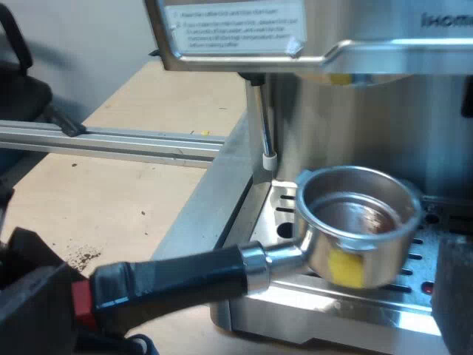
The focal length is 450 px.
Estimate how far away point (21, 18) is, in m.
1.196
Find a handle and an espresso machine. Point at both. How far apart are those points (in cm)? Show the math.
Handle: at (131, 292), depth ≈ 21.0 cm
Espresso machine: at (362, 83), depth ≈ 24.3 cm
Offset across the image ≈ 15.5 cm
Depth offset = 24.3 − 21.0 = 3.3 cm
Distance = √(offset across the image² + depth offset²) = √(15.5² + 3.3²) = 15.8 cm
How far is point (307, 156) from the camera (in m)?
0.401
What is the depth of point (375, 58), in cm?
20.9
